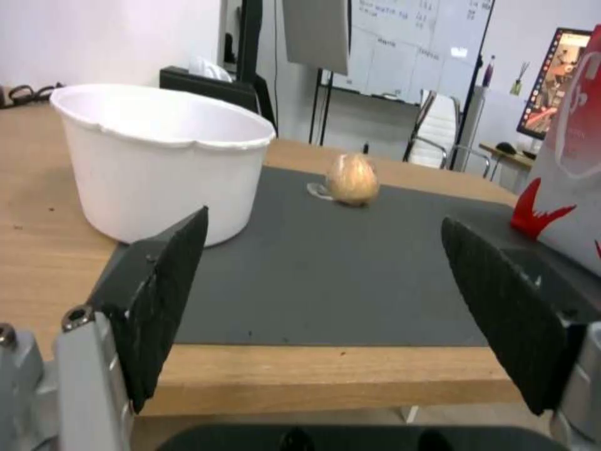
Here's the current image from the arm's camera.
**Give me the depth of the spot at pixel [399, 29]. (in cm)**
271.8 cm

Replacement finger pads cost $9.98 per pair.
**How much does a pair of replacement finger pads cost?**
$9.98

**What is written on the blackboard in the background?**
The board in the background is actually a whiteboard, not a blackboard.

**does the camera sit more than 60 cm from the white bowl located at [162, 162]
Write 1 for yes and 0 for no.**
0

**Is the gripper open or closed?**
It is open.

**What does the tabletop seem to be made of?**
The tabletop seems to be made of light-coloured wood.

